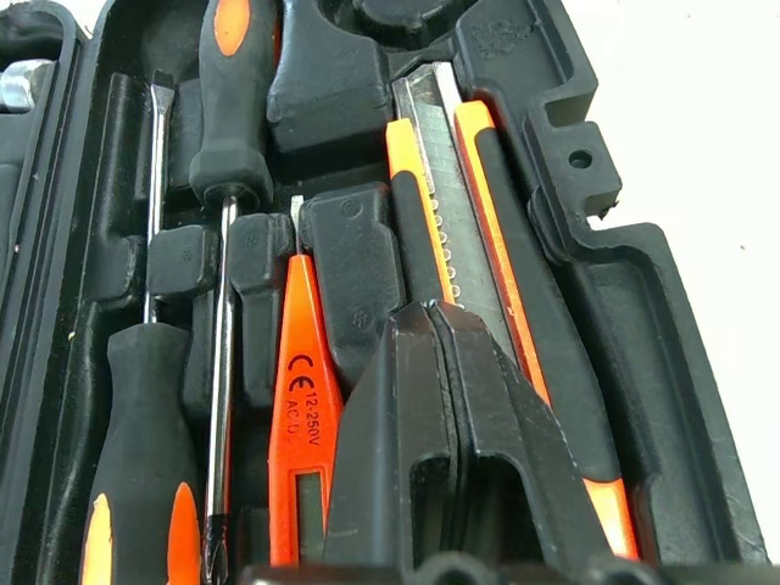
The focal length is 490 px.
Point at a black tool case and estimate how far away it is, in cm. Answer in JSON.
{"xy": [77, 261], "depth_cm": 12.5}
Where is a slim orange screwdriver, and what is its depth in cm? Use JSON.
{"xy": [307, 401], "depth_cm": 10.2}
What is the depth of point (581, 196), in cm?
10.1
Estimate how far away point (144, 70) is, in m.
0.162
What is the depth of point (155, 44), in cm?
16.5
